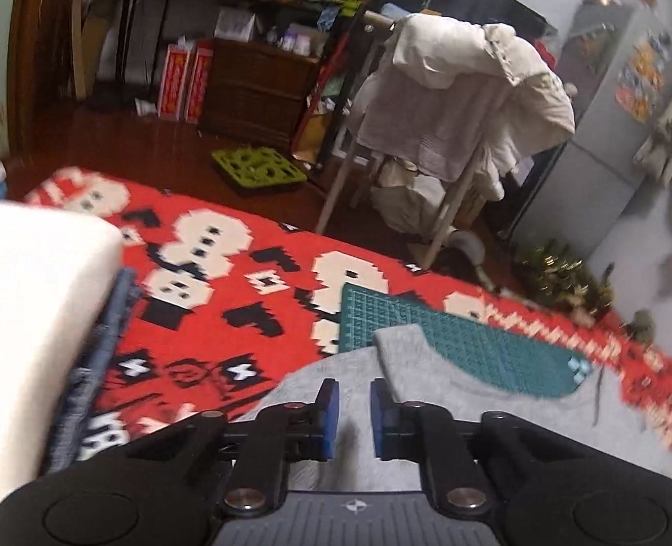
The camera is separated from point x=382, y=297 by 1.1 feet.
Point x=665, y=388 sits 1.2 feet from the camera.
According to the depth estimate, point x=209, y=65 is 5.1 feet from the camera.
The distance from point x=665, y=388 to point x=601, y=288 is 4.7 feet.
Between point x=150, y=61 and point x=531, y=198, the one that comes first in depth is point x=531, y=198.
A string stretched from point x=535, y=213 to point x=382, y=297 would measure 5.1 feet.
